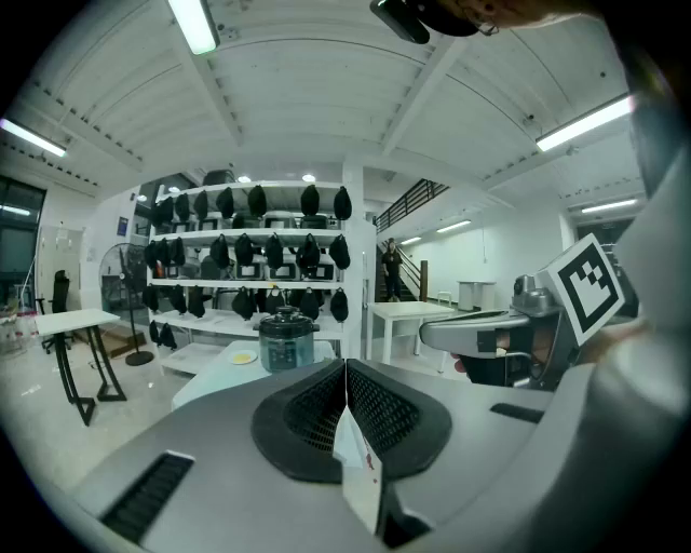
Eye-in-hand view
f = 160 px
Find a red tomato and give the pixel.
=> Red tomato not visible.
